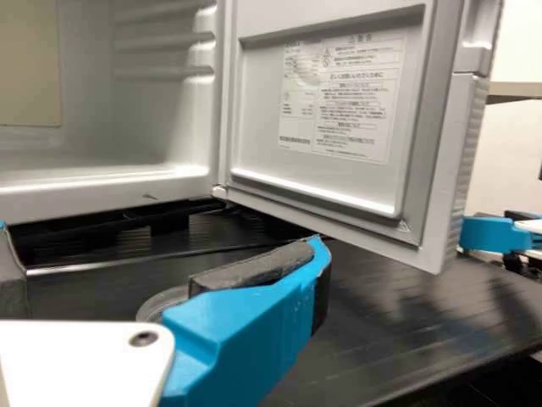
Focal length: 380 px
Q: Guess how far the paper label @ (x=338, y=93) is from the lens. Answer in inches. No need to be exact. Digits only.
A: 15
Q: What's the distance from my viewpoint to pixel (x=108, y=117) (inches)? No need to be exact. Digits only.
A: 27
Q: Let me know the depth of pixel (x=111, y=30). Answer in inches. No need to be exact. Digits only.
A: 26
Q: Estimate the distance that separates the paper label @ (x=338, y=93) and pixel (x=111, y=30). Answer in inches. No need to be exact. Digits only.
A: 19
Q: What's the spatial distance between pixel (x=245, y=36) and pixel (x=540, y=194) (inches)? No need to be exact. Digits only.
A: 39
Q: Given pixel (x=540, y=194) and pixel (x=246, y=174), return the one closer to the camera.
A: pixel (x=246, y=174)
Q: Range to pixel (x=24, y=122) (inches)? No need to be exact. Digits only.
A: 24
